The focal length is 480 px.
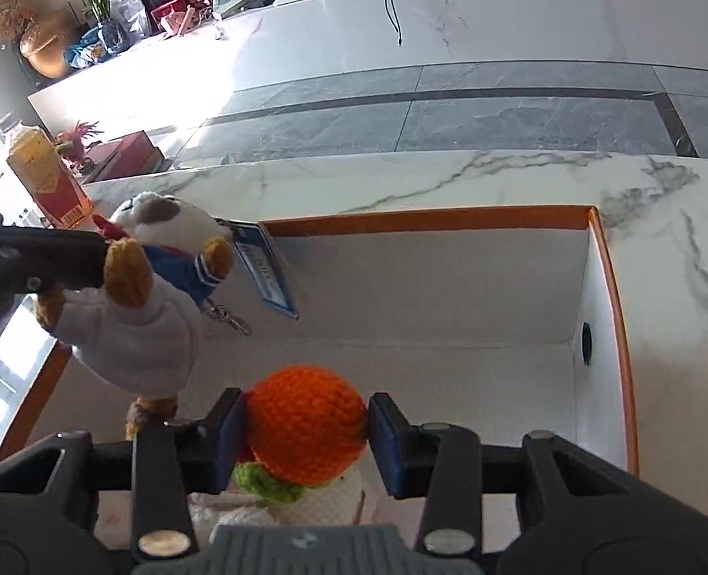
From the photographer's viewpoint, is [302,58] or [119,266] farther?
[302,58]

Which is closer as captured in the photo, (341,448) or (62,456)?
(62,456)

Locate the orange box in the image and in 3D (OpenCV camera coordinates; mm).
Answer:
(447,221), at (47, -33, 241)

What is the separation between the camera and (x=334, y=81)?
5.353 ft

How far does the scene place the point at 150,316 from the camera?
15.0 cm

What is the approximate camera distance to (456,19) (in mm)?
1374

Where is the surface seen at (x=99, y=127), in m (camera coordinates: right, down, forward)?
(-1.230, -0.792, 2.049)

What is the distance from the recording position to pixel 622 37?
1.230 m

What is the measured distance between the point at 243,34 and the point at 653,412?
5.832 feet

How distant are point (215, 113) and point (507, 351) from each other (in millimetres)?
1718

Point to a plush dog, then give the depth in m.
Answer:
(142, 299), 0.146 m

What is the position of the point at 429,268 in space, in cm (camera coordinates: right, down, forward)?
(4.2, -1.1, 26.8)

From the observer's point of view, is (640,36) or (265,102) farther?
(265,102)

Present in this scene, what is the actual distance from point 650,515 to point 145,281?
148mm

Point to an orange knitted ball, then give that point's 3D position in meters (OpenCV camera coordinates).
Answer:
(304, 428), at (-0.012, 0.037, 0.122)

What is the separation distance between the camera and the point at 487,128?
120.7cm

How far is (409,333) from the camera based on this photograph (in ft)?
1.053

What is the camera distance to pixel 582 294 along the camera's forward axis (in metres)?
0.253

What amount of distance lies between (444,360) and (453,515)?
25.3cm

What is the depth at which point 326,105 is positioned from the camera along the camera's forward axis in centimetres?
151.5
